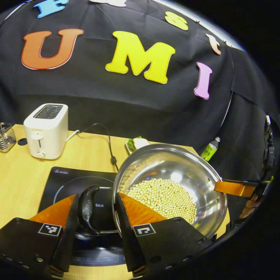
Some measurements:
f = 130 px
quick check: the black induction cooktop located at <71, 181> or the spot at <87, 87> closer to cam? The black induction cooktop located at <71, 181>, it seems.
please estimate depth for the tabletop located at <9, 187>
Report lengths in meters. Roughly 0.170 meters.
i need the depth for the white toaster located at <46, 130>
Report lengths in meters. Close to 0.271 meters.
Guess how far the spot at <31, 85> is from the lens. Report lengths in meters. Maybe 0.356 meters.
The spot at <96, 83> vs the spot at <35, 148>: is the first one farther from the camera? Write 1 for yes and 0 for no. 1
Does the camera see the spot at <89, 121> from a shorter distance than the spot at <49, 82>? Write 1 for yes and 0 for no. 0
